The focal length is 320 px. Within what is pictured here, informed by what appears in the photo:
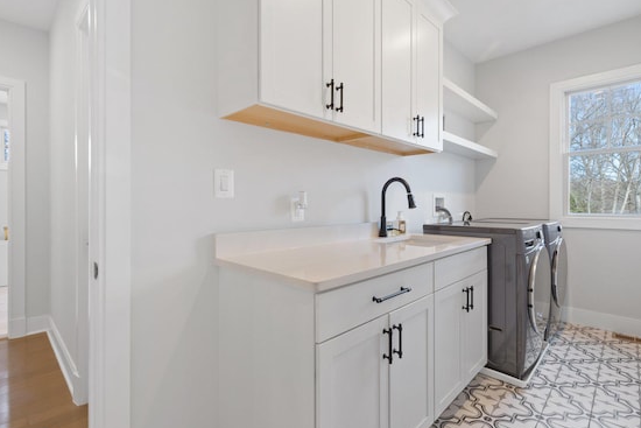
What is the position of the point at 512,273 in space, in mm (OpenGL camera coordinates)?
(1150, -354, -1863)

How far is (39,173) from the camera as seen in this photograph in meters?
2.94

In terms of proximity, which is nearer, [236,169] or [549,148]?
[236,169]

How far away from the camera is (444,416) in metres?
1.62

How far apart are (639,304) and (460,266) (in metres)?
2.08

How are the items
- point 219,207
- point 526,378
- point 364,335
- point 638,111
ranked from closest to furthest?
1. point 364,335
2. point 219,207
3. point 526,378
4. point 638,111

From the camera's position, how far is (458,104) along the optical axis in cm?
273

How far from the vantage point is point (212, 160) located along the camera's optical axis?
53.1 inches

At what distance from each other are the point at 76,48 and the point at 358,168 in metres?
1.75

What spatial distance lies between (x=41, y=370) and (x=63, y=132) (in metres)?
1.59

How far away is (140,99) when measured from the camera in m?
1.19

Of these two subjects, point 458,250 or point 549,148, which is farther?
point 549,148

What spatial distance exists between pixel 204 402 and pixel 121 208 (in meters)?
0.84

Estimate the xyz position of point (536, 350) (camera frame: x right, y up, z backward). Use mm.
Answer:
(1392, -873, -2001)

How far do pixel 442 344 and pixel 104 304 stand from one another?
4.49 feet

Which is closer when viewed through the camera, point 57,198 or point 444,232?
point 444,232

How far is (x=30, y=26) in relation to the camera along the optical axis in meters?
2.81

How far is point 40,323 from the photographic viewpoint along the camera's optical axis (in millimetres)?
2965

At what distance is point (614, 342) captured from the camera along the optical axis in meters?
2.39

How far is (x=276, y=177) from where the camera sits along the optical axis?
1550 millimetres

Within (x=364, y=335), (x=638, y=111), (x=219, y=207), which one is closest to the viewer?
(x=364, y=335)

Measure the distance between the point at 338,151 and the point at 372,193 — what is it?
1.31 feet

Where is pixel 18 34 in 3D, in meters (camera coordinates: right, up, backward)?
(-2.47, 1.48, -2.78)
